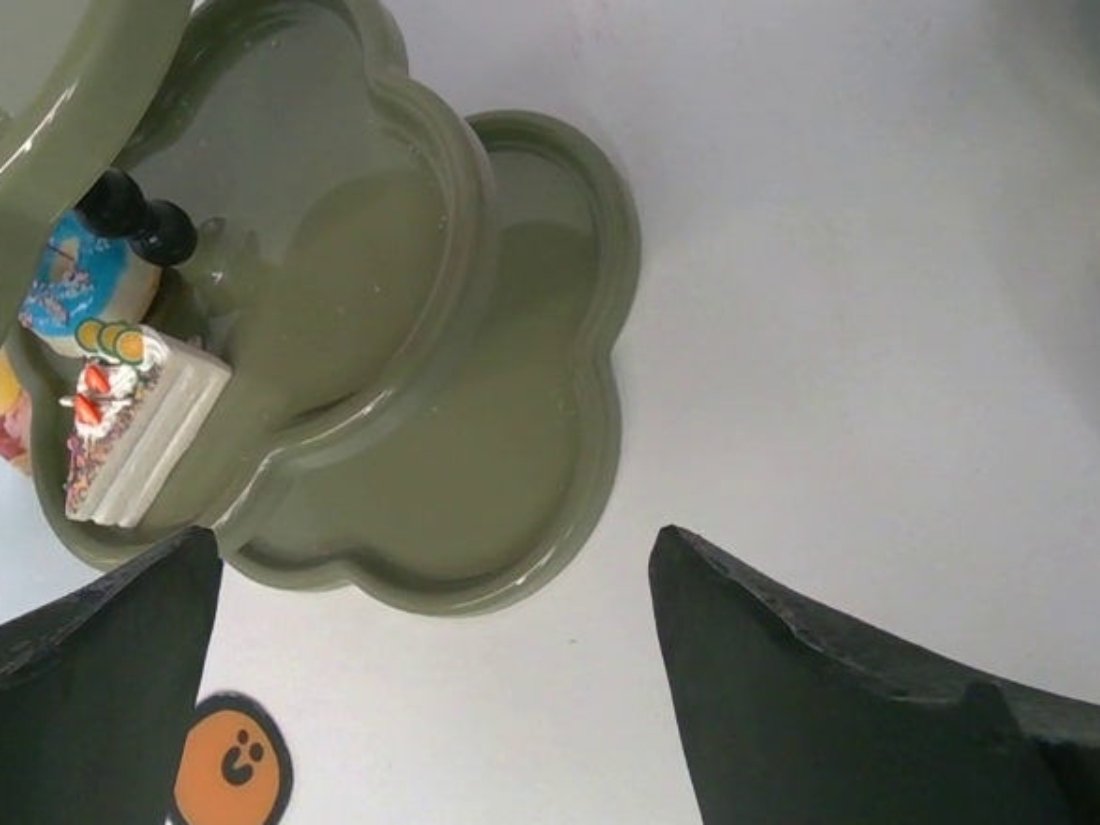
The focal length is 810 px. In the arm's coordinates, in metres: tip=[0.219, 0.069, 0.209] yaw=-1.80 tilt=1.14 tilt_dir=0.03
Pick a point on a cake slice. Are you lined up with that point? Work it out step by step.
Cake slice: at (152, 383)
Going straight down, the gripper lands at: (685, 574)
Offset right in the image: about -0.141 m
Offset up in the image: about 0.062 m
Image right, in the arm's axes = (cos(yaw), sin(yaw)) = (cos(-1.80), sin(-1.80)) = (-0.227, -0.974)
Image up, in the arm's axes = (-sin(yaw), cos(yaw)) = (0.974, -0.227)
Move = offset right * image right + offset up * image up = -0.141 * (-0.227, -0.974) + 0.062 * (0.974, -0.227) = (0.092, 0.123) m
New position = tip + move = (0.219, 0.069) + (0.092, 0.123) = (0.311, 0.192) m
Distance to move = sqrt(0.092^2 + 0.123^2) = 0.154 m
Lined up (within 0.02 m)? 0.154 >= 0.02, so no
